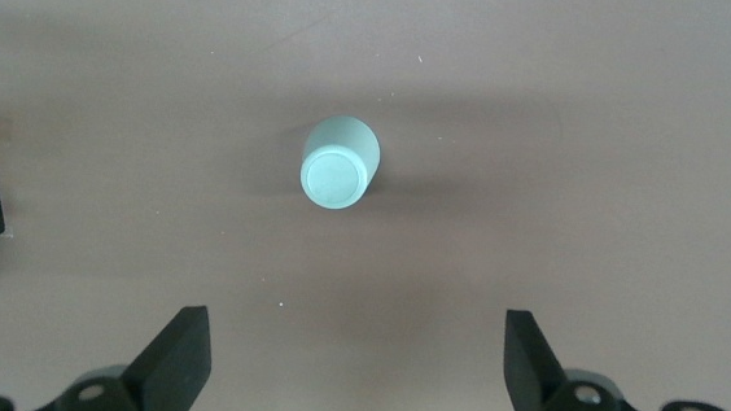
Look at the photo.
What translation, sideways and vertical only, points the jaws at the blue cup at pixel 342,151 in centimeters? Answer in a sentence.
Depth aside, aligning with the blue cup at pixel 342,151 needs a move of 3.0 centimetres to the left and 2.1 centimetres up.

Advance the TCP 40 centimetres along its approach direction: would it remain short of the blue cup at pixel 342,151? Yes or no?
No.

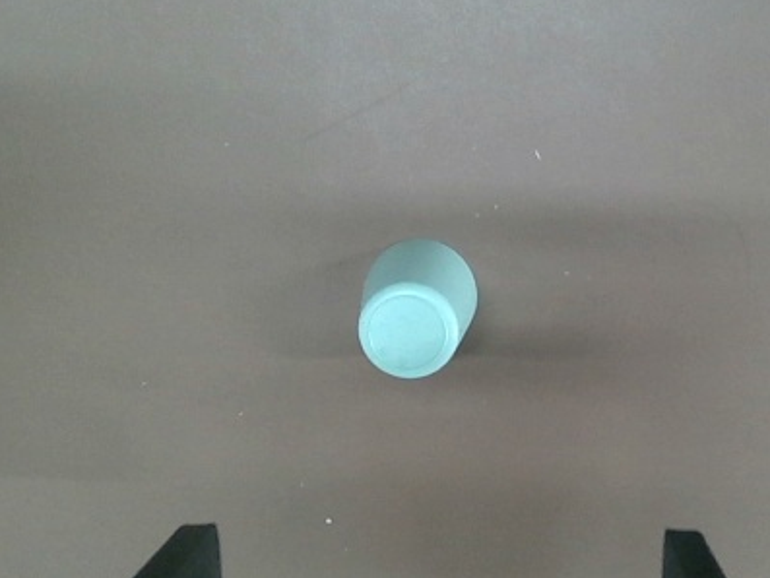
What translation, sideways and vertical only, points the jaws at the blue cup at pixel 419,301 in centimeters? Answer in a sentence.
Depth aside, aligning with the blue cup at pixel 419,301 needs a move of 3.0 centimetres to the left and 1.6 centimetres up.

Advance the TCP 60 centimetres along its approach direction: would it remain short of the blue cup at pixel 419,301? Yes or no?
No.

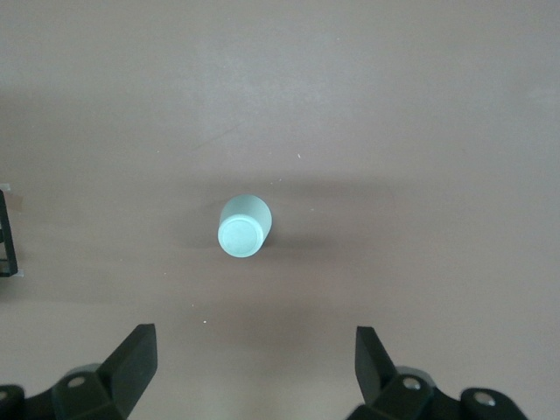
What translation, sideways and vertical only, points the jaws at the pale mint green cup at pixel 246,219 in centimeters? Answer in a sentence.
Depth aside, aligning with the pale mint green cup at pixel 246,219 needs a move of 3.0 centimetres to the left and 2.1 centimetres up.

Advance the TCP 58 centimetres along its approach direction: would it remain short of the pale mint green cup at pixel 246,219? Yes or no?
No.

